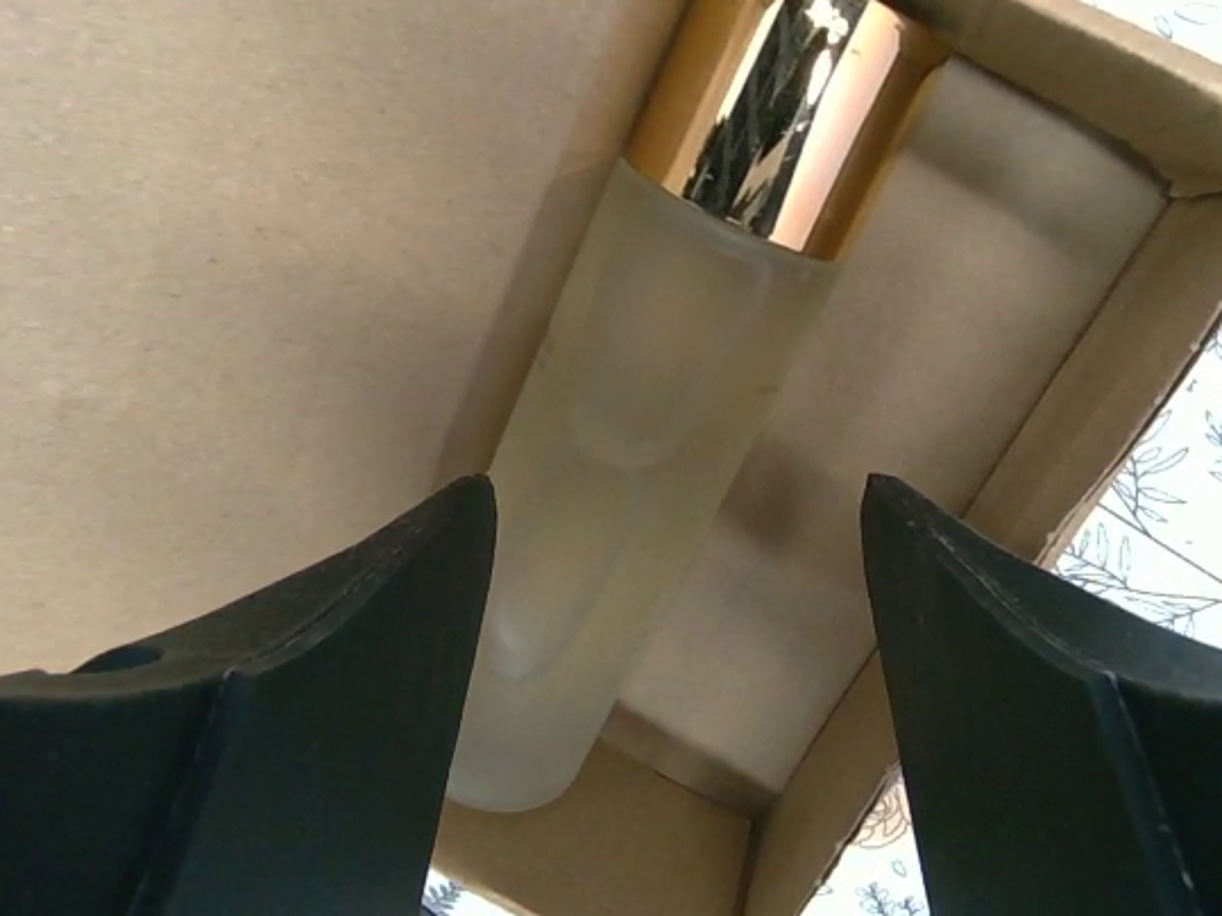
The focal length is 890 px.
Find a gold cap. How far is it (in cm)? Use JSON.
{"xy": [787, 89], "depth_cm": 12.9}
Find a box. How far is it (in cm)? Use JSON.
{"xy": [304, 89], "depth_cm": 11.5}
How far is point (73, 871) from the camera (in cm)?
5.3
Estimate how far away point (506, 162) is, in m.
0.13
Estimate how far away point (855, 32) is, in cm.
12.7
